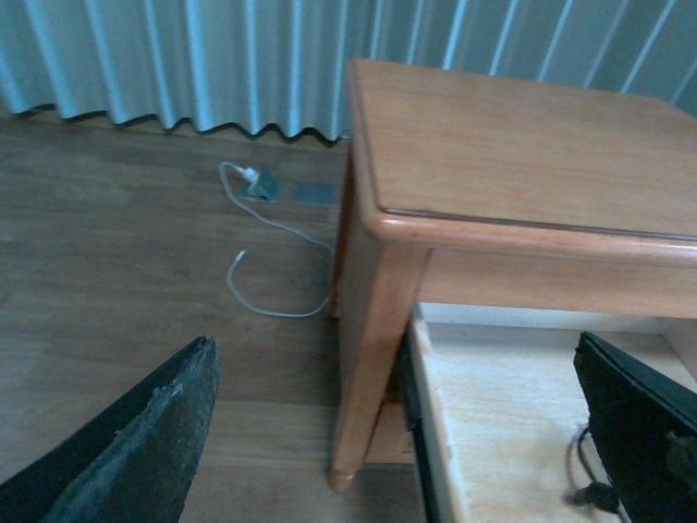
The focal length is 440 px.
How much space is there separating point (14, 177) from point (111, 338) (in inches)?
27.82

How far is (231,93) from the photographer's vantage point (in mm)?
1478

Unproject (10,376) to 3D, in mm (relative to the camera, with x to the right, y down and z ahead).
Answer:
(-582, 187, 741)

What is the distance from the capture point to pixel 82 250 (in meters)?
1.003

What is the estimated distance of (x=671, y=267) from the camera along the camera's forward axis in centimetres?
36.0

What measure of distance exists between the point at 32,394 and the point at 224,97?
1109 mm

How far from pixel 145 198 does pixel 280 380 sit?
0.708 metres

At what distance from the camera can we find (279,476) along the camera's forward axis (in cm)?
66.6

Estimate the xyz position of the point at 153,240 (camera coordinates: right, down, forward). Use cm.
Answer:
(-48.0, -6.8, 106.2)

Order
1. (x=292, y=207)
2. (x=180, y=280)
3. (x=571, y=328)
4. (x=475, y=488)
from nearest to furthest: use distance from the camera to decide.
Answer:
(x=475, y=488) < (x=571, y=328) < (x=180, y=280) < (x=292, y=207)

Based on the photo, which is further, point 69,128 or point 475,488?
point 69,128

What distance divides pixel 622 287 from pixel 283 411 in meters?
0.565

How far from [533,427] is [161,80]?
1.465 metres

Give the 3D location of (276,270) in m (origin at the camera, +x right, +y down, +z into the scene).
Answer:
(-0.172, 0.006, 1.033)

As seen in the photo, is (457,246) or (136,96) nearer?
(457,246)

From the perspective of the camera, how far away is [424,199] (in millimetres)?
325

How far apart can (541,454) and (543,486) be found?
0.031 m

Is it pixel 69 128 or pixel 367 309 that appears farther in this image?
pixel 69 128

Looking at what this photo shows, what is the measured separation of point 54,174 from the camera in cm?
122.1

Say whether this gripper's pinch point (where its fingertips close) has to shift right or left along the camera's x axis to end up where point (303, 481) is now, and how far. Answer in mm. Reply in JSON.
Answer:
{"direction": "left", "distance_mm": 78}

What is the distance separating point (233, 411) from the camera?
2.434 feet

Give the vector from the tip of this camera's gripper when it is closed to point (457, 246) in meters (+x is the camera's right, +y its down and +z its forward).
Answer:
(0.072, -0.037, 0.219)

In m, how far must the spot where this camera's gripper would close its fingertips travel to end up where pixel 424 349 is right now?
0.293

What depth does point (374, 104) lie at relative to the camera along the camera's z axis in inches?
18.88

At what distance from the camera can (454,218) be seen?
31.5cm

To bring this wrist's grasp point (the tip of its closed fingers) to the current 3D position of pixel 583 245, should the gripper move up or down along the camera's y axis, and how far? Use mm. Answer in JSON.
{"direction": "up", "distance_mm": 38}

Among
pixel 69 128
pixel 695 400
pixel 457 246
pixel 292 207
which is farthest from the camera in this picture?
pixel 69 128
